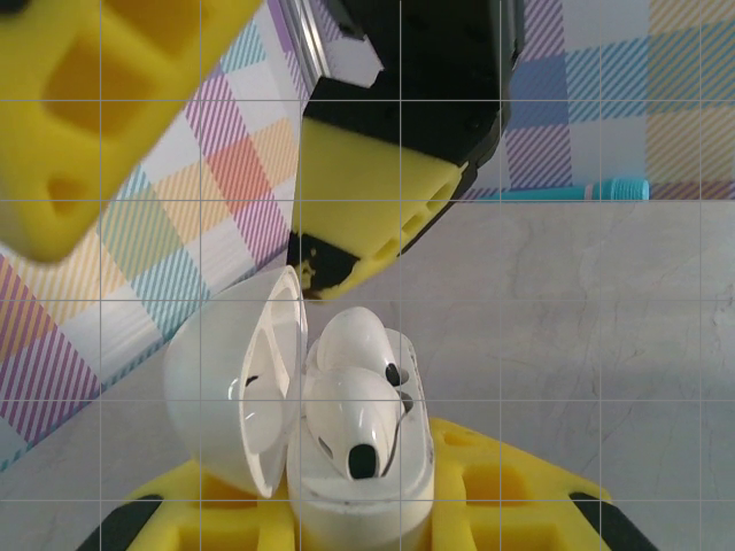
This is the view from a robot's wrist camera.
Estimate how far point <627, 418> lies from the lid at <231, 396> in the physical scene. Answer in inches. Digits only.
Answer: 12.4
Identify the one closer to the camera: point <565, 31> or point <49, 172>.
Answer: point <49, 172>
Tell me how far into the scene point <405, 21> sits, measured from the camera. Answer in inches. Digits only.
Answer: 4.4
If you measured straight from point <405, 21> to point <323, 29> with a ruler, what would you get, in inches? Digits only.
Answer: 27.4
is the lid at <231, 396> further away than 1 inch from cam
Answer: yes
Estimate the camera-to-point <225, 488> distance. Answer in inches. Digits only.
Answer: 2.5
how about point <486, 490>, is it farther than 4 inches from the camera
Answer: no
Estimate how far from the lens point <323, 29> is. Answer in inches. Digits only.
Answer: 28.2
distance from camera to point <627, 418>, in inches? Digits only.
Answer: 11.5
